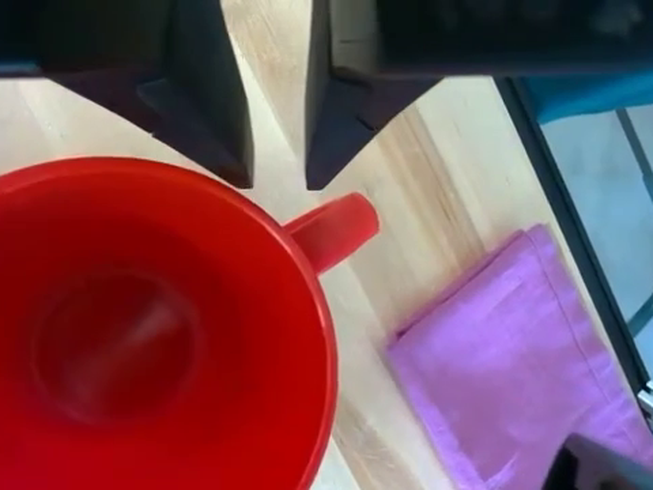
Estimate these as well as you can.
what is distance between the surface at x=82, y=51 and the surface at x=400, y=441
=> Approx. 204 mm
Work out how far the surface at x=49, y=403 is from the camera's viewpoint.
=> Approx. 136 mm
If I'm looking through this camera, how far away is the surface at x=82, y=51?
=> Approx. 43 mm
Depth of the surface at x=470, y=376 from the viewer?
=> Approx. 217 mm
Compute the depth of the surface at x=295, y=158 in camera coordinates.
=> Approx. 198 mm
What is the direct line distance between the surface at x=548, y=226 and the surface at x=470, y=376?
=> Approx. 110 mm
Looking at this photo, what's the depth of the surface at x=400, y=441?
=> Approx. 204 mm
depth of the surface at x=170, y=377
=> Approx. 153 mm
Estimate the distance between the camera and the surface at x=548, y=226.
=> Approx. 268 mm
